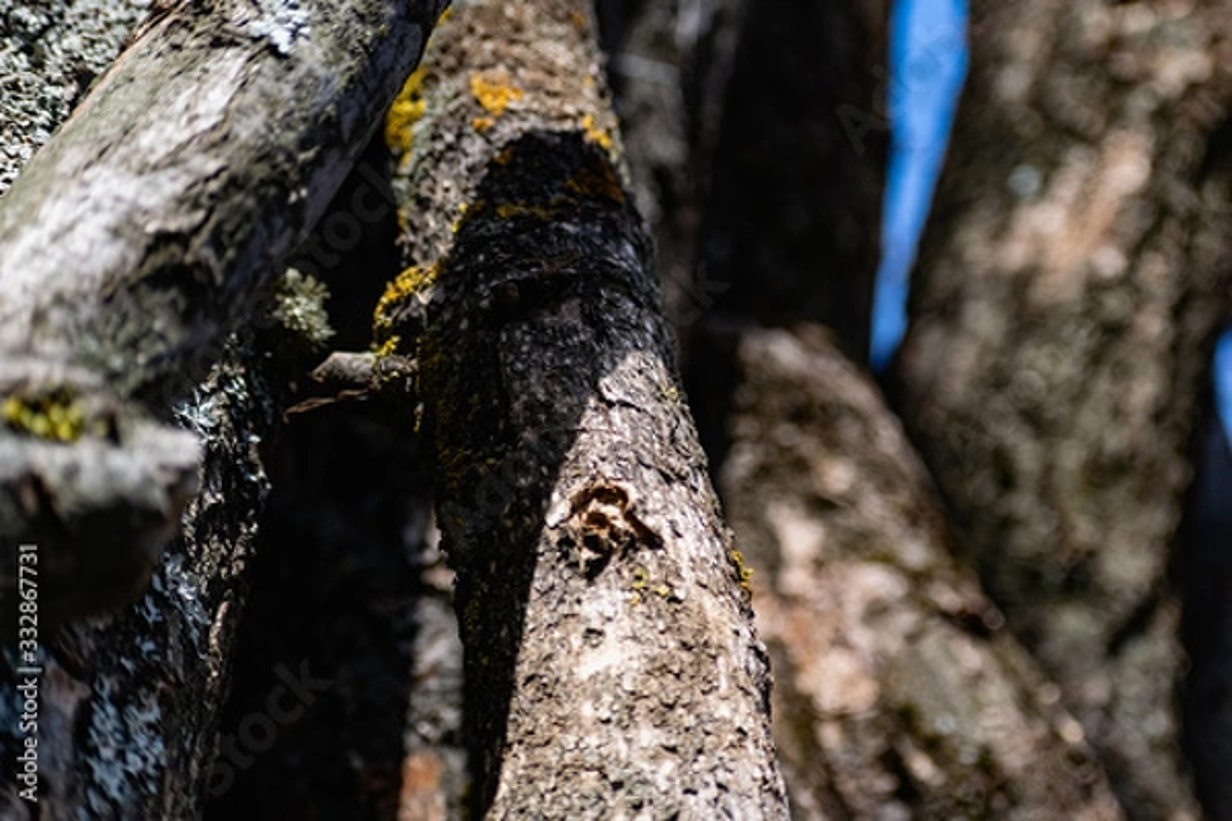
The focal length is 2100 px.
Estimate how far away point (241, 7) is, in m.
0.435
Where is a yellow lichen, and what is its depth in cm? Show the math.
Location: (405, 113)
Edge pixels: (395, 152), (419, 66)
Size in the image = √((419 − 395)² + (152 − 66)²) = 89 px
Physical size ≈ 2.6 cm
Depth = focal length × physical size / size in the image = 2100 × 2.6 / 89 = 61.3 cm
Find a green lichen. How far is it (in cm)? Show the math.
Location: (302, 308)
Edge pixels: (284, 274), (321, 345)
Size in the image = √((321 − 284)² + (345 − 274)²) = 80 px
Physical size ≈ 2.1 cm
Depth = focal length × physical size / size in the image = 2100 × 2.1 / 80 = 55.1 cm
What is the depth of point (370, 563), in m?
0.670
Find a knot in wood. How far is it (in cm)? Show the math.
Location: (606, 526)
Edge pixels: (604, 483), (606, 565)
Size in the image = √((606 − 604)² + (565 − 483)²) = 82 px
Physical size ≈ 1.9 cm
Depth = focal length × physical size / size in the image = 2100 × 1.9 / 82 = 48.7 cm
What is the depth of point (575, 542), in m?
0.486
